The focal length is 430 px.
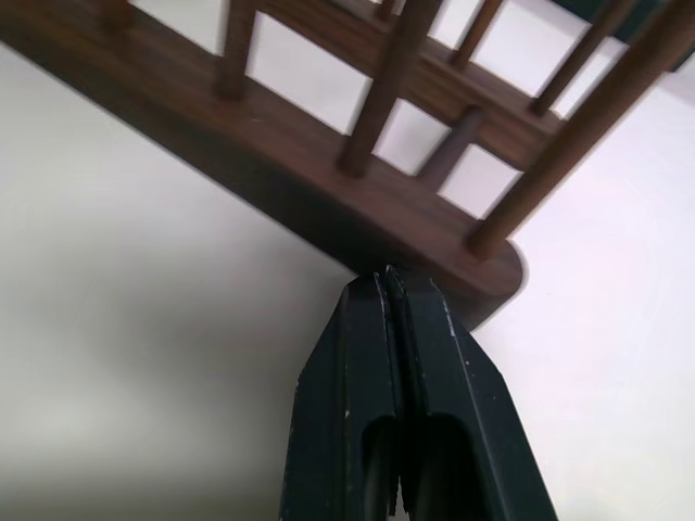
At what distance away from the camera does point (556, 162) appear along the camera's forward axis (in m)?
0.08

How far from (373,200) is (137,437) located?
7.0cm

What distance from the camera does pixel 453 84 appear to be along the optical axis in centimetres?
18.3

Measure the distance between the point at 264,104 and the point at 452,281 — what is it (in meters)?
0.06

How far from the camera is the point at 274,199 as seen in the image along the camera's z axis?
0.10 meters

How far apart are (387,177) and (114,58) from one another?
73 mm

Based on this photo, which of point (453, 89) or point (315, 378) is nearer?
point (315, 378)

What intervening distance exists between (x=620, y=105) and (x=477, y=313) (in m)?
0.05

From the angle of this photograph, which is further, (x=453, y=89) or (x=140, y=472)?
(x=453, y=89)

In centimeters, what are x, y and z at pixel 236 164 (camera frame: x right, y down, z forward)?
(-2.5, -2.3, 10.0)

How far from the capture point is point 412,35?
2.98 inches

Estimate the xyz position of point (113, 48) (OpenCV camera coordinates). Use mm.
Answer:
(-57, -53, 105)

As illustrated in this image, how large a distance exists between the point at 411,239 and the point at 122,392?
0.07m

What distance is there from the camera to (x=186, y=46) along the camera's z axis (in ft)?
0.35

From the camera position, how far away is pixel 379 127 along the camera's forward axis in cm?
8.6

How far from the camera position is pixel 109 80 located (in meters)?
0.10

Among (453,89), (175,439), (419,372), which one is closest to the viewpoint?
(419,372)

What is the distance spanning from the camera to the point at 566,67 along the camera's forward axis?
6.62 inches

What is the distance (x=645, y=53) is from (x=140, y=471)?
0.11m

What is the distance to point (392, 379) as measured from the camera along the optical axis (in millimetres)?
62

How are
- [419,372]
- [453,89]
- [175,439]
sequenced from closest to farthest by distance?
[419,372] → [175,439] → [453,89]

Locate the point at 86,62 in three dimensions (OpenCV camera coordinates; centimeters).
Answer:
(-6.3, -4.9, 10.4)
